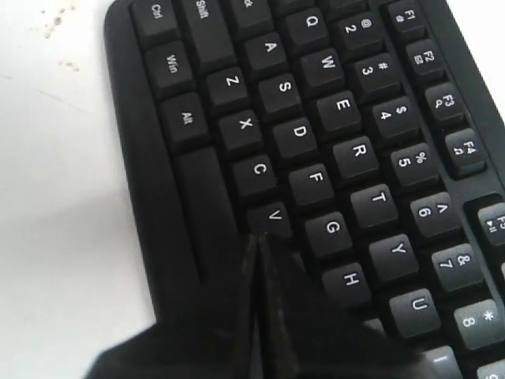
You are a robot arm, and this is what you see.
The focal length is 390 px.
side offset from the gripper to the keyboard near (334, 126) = 3.0 cm to the right
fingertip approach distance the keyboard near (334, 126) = 4.4 cm
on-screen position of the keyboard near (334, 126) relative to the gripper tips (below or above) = above
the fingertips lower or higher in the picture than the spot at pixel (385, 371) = higher
